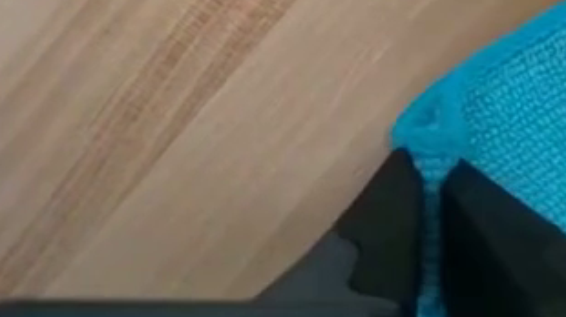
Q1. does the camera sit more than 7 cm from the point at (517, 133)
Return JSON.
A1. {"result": true}

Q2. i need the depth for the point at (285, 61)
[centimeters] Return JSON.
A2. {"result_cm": 11.2}

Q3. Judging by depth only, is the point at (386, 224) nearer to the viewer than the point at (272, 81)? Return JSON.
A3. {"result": true}

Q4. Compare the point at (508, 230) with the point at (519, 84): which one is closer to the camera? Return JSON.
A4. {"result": "point at (508, 230)"}

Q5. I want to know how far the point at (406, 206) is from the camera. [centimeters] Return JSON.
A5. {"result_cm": 8.4}

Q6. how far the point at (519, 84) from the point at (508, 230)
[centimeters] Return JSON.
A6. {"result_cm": 4.3}

